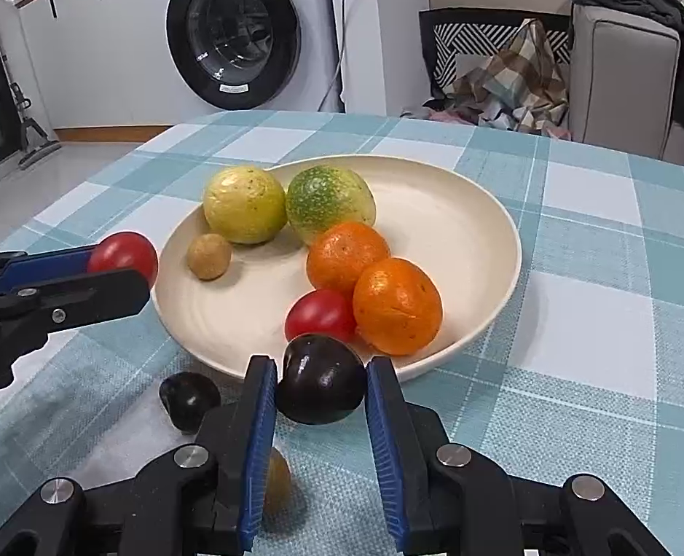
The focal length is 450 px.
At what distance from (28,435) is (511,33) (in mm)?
1667

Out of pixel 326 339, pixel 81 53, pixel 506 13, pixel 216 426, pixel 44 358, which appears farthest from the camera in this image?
pixel 81 53

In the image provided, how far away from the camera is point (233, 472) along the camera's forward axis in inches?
2.99

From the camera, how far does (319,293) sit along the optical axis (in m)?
0.20

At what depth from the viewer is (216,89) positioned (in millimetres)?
1295

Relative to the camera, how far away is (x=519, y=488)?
2.97 inches

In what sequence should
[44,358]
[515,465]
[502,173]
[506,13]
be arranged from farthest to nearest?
[506,13] > [502,173] > [44,358] > [515,465]

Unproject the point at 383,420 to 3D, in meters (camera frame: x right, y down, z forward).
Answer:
(0.009, 0.031, 0.094)

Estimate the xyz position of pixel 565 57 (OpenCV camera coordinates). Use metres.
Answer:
(0.799, -0.764, 1.294)

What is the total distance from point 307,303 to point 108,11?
1867 mm

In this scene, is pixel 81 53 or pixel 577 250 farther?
pixel 81 53

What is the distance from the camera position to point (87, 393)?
200 mm

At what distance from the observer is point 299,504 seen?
153 mm

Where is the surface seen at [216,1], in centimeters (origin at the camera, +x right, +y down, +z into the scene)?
(-40.0, -90.2, 121.5)

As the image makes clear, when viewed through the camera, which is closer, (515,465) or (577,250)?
(515,465)

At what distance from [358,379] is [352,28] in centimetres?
122.0

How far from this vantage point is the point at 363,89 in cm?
121.9

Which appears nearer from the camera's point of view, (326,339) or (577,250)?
(326,339)

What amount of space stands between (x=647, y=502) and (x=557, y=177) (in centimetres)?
26.1

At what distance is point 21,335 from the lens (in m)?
0.12

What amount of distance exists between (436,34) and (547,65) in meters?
0.41

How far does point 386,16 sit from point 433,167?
107.0cm

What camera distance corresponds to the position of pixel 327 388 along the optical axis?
11.5cm
